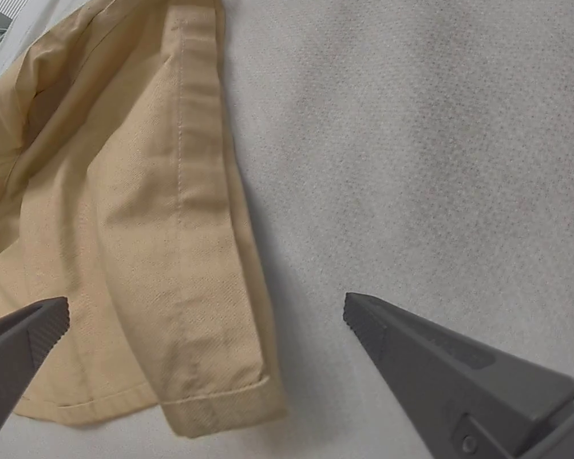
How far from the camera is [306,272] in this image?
0.11 meters

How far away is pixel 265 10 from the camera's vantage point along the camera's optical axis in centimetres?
12.7

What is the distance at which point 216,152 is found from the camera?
118mm

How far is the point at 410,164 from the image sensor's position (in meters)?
0.10

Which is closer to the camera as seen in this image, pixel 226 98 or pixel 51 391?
pixel 226 98

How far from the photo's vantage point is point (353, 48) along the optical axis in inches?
4.26

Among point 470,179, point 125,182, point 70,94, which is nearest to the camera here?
point 470,179

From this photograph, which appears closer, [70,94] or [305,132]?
[305,132]

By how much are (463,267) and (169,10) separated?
0.19 meters

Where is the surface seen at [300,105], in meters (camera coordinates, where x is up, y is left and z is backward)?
(0.050, -0.007, -0.116)

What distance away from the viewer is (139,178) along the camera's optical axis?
0.11m

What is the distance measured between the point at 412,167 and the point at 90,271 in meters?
0.18

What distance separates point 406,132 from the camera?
99 mm

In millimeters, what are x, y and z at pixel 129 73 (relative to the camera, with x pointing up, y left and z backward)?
(98, 99, -153)

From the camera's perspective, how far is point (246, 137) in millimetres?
125

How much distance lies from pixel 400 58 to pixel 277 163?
0.06 metres

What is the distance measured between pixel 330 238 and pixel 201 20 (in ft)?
0.43

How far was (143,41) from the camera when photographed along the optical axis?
146 mm

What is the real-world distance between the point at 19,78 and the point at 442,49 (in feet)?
0.78

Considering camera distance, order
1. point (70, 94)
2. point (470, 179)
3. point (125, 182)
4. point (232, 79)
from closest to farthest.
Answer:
point (470, 179), point (125, 182), point (232, 79), point (70, 94)

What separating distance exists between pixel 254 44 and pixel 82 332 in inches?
7.67

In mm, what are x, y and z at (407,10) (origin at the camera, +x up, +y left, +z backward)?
(82, -54, -98)

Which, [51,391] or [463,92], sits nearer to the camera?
[463,92]
